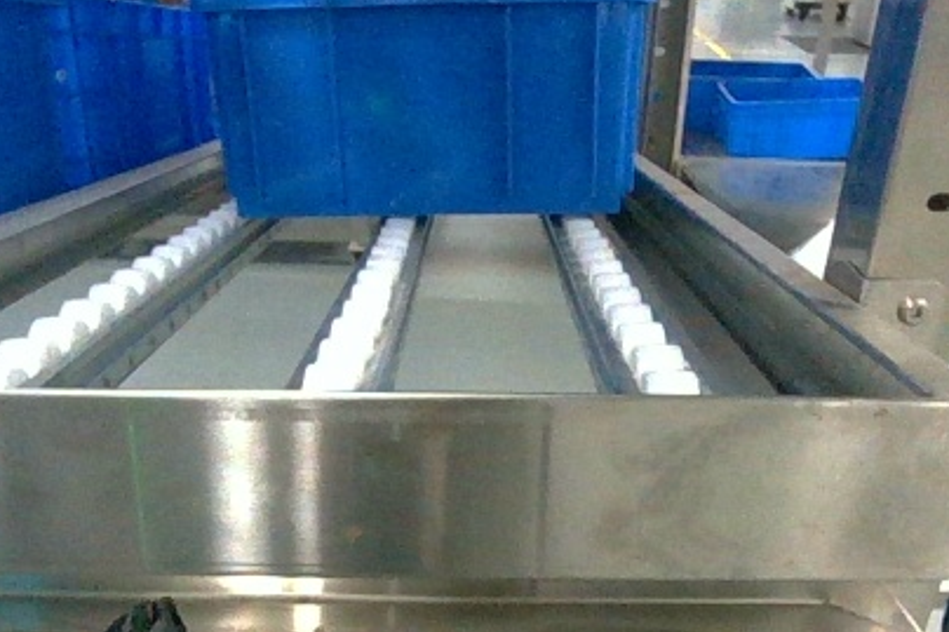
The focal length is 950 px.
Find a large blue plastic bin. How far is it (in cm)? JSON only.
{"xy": [426, 8], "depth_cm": 69.4}
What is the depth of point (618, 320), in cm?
50.4
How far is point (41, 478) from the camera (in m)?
0.32
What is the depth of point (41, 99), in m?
0.74
